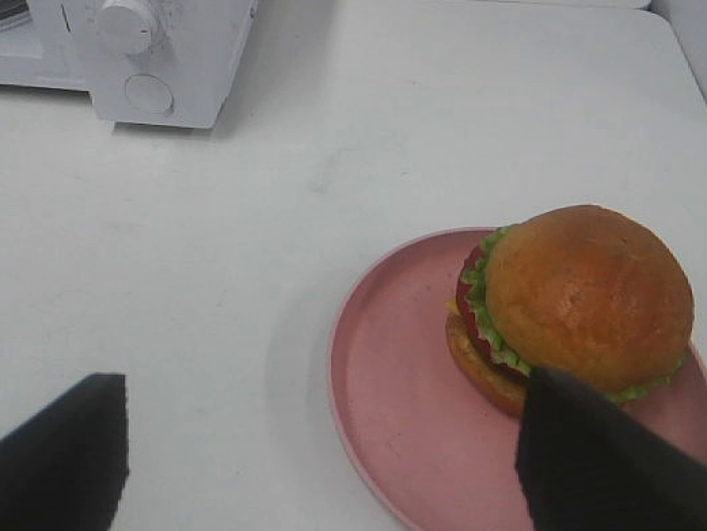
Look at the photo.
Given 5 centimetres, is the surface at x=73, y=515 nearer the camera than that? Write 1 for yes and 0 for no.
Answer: 0
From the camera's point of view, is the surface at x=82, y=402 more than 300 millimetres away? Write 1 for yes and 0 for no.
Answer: 0
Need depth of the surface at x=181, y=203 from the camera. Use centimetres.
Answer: It's roughly 48.8 centimetres from the lens.
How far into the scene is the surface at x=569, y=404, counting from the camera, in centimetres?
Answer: Depth: 10.4 centimetres.
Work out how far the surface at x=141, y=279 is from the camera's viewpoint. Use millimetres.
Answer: That's 442 millimetres.
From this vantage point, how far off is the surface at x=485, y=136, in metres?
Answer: Around 0.554 metres.
